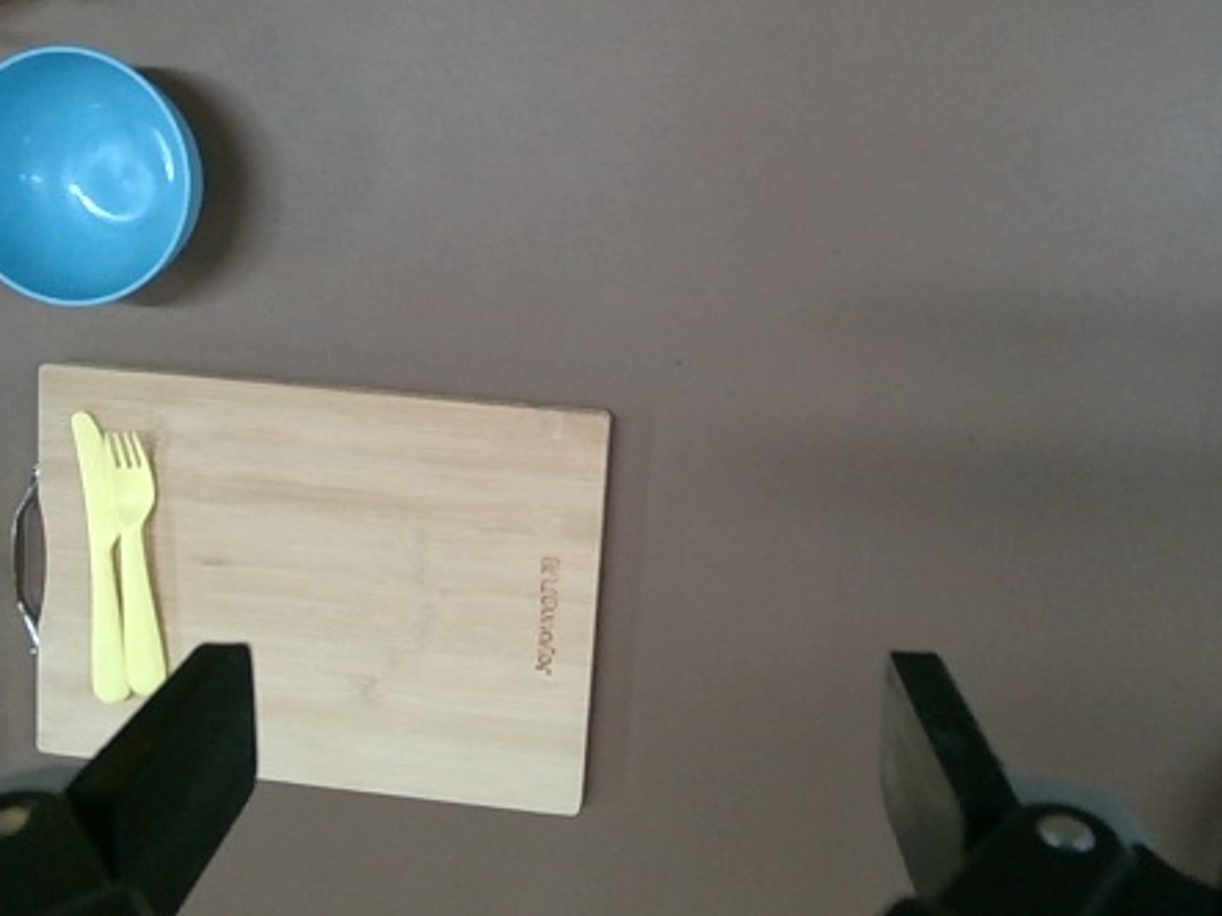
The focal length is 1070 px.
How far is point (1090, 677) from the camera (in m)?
0.605
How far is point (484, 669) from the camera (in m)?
0.615
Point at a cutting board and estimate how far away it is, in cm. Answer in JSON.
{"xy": [398, 544], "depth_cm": 61.0}
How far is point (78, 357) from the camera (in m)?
0.623
